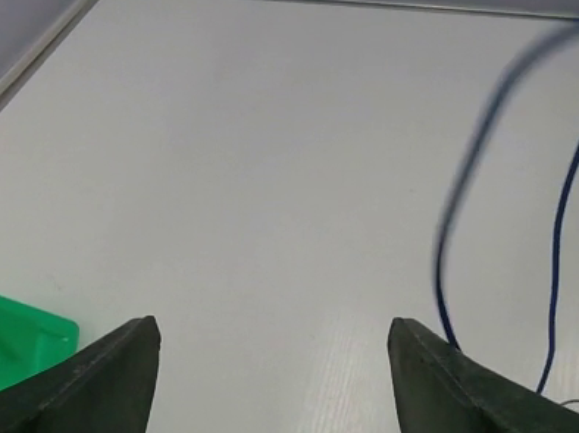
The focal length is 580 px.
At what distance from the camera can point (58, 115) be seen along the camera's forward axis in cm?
63.5

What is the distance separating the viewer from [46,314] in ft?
1.32

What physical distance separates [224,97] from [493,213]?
0.31 m

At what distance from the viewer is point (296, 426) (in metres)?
0.38

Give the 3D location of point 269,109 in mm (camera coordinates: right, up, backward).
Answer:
(-20, 110, -606)

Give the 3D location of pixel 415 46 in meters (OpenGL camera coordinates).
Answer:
(0.140, 0.189, -0.655)

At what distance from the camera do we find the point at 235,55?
67.8cm

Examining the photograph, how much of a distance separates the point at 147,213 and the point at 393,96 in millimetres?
275

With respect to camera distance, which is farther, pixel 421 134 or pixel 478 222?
pixel 421 134

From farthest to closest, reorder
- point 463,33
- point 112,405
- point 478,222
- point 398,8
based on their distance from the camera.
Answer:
1. point 398,8
2. point 463,33
3. point 478,222
4. point 112,405

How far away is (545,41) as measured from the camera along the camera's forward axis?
0.63 metres

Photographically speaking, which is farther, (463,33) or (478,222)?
(463,33)

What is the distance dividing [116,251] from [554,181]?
385 mm

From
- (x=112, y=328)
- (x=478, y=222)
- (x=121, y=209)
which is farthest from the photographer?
(x=121, y=209)

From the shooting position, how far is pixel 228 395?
39.7 centimetres

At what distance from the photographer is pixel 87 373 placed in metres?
0.10

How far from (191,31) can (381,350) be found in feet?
1.59

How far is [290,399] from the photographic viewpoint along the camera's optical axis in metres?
0.39

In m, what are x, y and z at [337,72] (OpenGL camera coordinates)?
(0.052, 0.154, -0.636)

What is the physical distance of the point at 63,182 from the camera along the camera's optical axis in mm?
562

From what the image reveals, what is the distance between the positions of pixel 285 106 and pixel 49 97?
27.2 centimetres

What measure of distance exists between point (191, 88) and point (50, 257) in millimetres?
247

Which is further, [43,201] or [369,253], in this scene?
[43,201]
